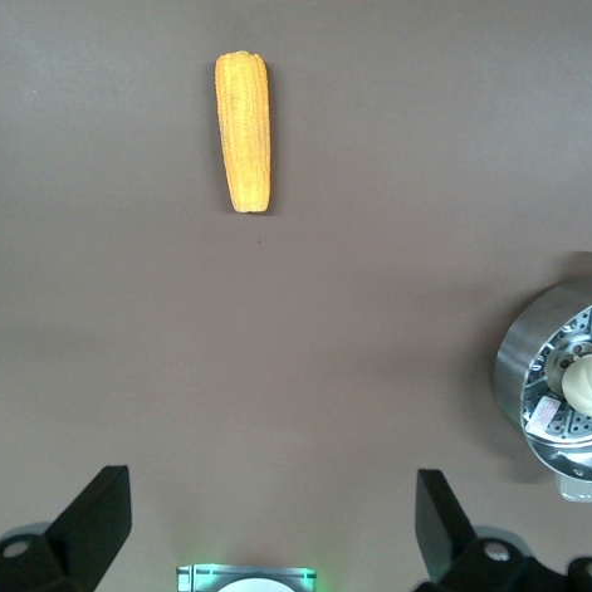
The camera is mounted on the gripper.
What is the projected distance from the fingertips to the corn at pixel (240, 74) along the approach direction?
[A] 13.0 inches
[B] 6.7 inches
Answer: A
You're looking through the wrist camera. How would you move to aim straight at the corn?
[A] left: 2.1 inches; up: 9.5 inches
[B] left: 2.1 inches; down: 9.5 inches
[C] right: 2.1 inches; down: 9.5 inches
[D] right: 2.1 inches; up: 9.5 inches
Answer: A
